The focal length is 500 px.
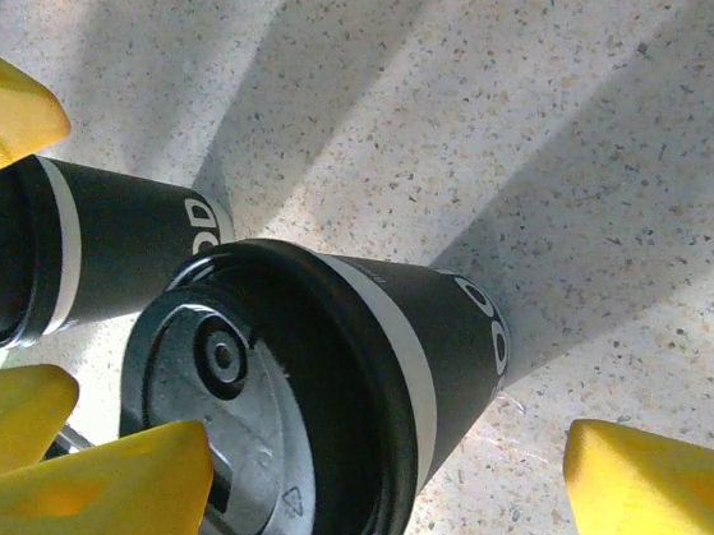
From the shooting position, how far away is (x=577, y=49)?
182mm

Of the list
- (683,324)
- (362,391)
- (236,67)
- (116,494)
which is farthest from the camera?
(236,67)

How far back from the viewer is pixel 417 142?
0.729 ft

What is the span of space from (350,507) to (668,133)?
0.520ft

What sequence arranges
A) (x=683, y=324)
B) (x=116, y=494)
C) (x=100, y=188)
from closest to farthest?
(x=116, y=494) < (x=683, y=324) < (x=100, y=188)

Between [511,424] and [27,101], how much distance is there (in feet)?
0.65

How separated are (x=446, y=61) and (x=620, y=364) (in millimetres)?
141

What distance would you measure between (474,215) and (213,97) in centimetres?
17.9

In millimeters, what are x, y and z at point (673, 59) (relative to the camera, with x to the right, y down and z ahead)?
(109, -71, 164)

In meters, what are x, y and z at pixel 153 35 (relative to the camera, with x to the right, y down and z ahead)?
(-0.132, -0.152, 0.328)

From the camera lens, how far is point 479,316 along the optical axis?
171 millimetres

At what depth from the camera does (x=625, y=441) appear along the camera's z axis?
7.7cm

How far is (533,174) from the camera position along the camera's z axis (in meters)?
0.19

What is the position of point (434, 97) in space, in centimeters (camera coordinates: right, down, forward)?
(3.4, -7.4, 21.6)

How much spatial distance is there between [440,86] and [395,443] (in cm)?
16.4

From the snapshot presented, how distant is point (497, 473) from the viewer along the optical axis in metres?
0.21

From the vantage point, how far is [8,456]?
9.3cm

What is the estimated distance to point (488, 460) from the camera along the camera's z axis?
20.9 cm

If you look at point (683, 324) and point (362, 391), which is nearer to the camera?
point (362, 391)

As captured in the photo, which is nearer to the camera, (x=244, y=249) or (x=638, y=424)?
(x=244, y=249)

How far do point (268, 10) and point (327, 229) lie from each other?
125 mm

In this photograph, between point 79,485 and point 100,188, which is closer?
point 79,485

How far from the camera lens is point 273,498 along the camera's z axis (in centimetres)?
10.2
